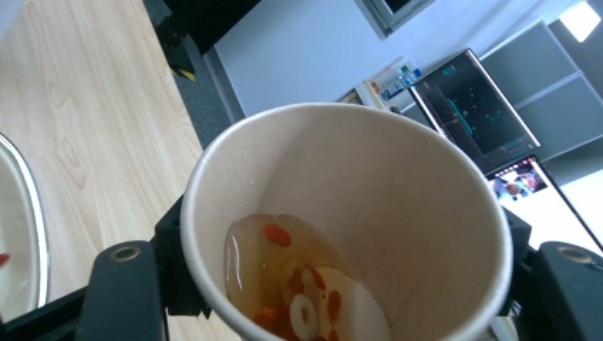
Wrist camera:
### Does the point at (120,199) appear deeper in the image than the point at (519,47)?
No.

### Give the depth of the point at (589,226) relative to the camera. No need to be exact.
It's about 1.3 m away.

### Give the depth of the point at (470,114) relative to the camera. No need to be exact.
Roughly 1.6 m from the viewpoint.

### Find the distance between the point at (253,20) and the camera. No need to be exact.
The depth is 1.7 m.

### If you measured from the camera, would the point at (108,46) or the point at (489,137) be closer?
The point at (108,46), it seems.

